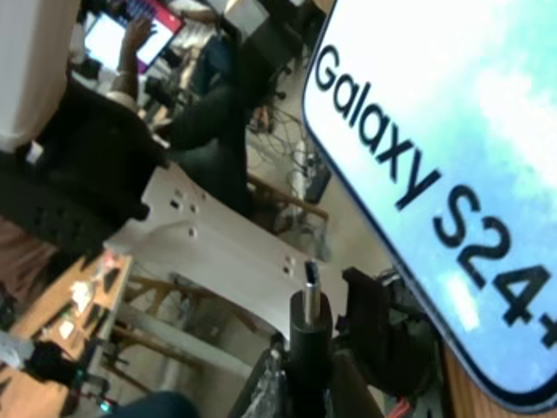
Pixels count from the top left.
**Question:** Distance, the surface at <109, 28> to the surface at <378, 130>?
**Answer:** 288 centimeters

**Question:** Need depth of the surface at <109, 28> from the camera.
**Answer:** 267 centimeters

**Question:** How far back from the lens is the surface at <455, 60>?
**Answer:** 7 centimeters

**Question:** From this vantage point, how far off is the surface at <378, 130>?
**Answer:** 8 centimeters

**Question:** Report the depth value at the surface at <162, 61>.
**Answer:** 293 centimeters

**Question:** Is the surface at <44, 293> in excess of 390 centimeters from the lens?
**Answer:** Nope

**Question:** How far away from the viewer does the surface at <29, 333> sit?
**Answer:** 209 centimeters

